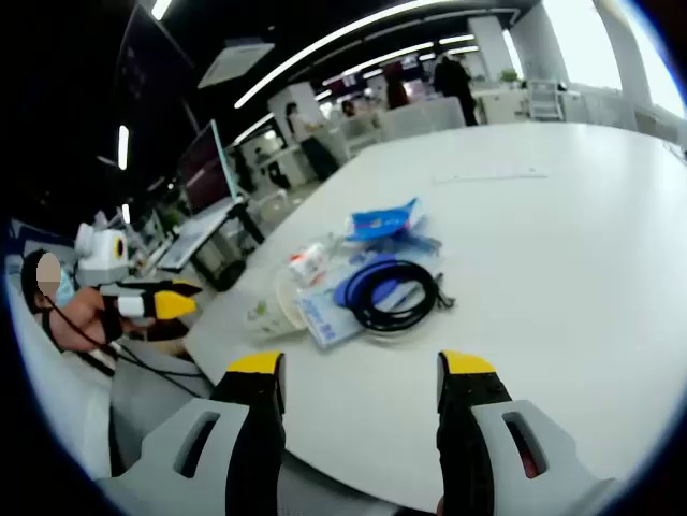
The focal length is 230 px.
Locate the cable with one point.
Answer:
(395, 296)

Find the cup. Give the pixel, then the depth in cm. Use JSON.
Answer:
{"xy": [274, 306], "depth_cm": 28.7}

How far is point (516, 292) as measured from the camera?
0.216 m

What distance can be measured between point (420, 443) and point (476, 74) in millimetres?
4621

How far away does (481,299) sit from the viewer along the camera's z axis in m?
0.235

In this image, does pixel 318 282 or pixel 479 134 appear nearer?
pixel 318 282

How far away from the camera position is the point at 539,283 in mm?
208

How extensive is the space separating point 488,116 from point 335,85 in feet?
7.887

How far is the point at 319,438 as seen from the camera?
0.175 m

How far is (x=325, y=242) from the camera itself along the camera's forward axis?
48.7 centimetres

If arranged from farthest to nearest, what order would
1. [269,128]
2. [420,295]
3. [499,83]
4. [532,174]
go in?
[269,128] > [499,83] > [532,174] > [420,295]

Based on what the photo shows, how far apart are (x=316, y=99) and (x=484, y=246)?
4147mm

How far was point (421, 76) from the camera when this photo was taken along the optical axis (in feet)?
8.077

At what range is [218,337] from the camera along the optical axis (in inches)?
14.51

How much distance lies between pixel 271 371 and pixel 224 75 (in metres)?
3.888

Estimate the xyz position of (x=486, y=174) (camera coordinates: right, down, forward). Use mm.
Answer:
(314, -183, 453)

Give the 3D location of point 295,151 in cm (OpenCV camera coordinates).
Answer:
(-103.6, -179.0, 367.7)

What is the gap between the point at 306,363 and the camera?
26.0cm

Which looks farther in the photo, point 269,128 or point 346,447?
point 269,128
